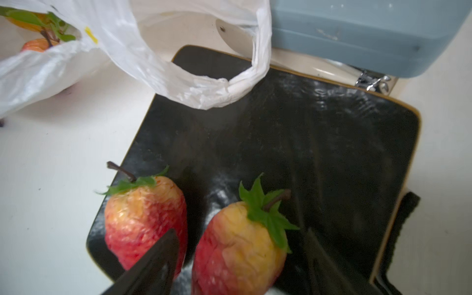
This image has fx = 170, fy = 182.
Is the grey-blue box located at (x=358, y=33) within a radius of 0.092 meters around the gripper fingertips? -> Nope.
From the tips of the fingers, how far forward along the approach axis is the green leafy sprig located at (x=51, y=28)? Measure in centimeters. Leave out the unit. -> 18.3
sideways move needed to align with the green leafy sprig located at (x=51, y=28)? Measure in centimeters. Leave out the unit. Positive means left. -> +23.2
